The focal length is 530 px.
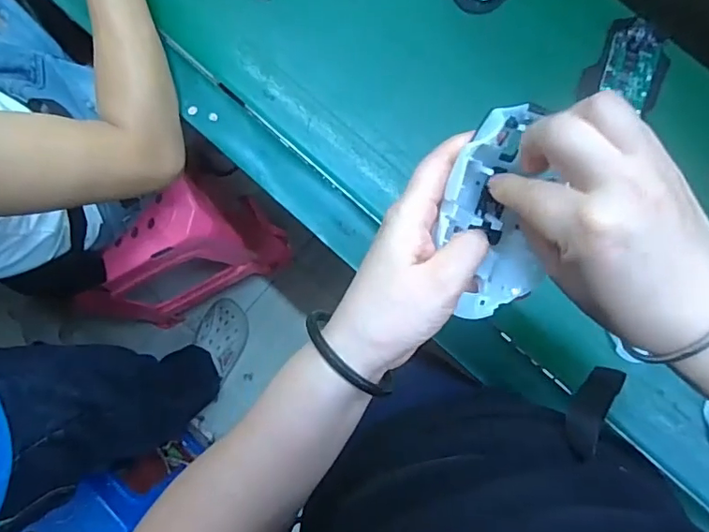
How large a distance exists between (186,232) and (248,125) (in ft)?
1.141

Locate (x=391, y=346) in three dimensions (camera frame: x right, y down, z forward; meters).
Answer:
(0.018, 0.041, 0.272)

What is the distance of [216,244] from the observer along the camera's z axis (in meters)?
0.927

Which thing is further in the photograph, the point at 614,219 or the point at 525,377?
the point at 525,377

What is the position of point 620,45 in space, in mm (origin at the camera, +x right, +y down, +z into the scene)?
(263, -220, 547)

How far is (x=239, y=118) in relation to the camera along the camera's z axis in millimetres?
571

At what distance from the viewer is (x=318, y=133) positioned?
1.858 ft

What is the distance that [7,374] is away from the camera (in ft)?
1.962

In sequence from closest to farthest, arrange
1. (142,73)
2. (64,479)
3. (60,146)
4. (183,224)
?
(60,146) < (142,73) < (64,479) < (183,224)

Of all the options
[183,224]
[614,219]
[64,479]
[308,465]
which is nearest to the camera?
[614,219]

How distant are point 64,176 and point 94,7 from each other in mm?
177

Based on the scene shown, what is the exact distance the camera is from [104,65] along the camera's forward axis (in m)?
0.511

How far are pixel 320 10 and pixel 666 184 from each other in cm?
45.6

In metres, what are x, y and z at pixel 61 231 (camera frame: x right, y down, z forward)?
(-0.385, -0.044, 0.680)

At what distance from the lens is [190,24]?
571mm

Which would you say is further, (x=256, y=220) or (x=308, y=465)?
(x=256, y=220)

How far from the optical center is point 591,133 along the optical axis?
23.4cm

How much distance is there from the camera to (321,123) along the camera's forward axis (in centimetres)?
56.7

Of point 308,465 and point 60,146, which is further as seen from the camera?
point 60,146

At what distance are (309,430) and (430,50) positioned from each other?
439 millimetres

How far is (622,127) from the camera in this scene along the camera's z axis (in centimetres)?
23.5

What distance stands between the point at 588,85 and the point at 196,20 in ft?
1.376

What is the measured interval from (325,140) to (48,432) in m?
0.461
